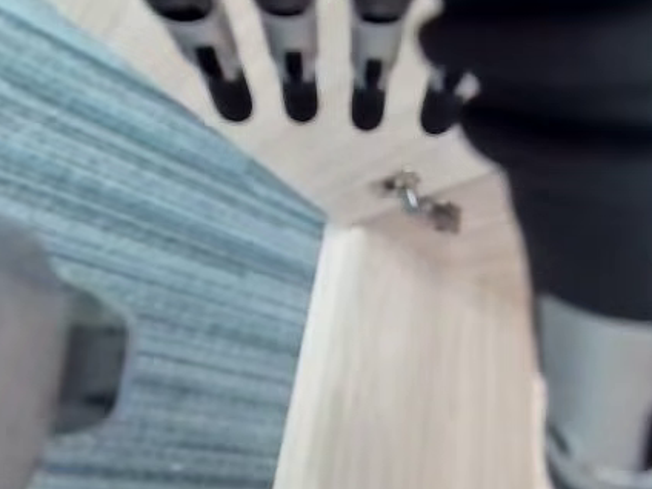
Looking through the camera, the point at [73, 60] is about 0.45 m away.
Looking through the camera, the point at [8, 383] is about 0.08 m away.
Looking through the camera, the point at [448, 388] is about 0.56 m away.
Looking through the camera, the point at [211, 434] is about 0.47 m away.
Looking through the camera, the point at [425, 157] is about 0.38 m away.
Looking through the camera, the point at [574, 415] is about 0.05 m away.
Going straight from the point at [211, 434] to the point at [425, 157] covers 0.33 m.
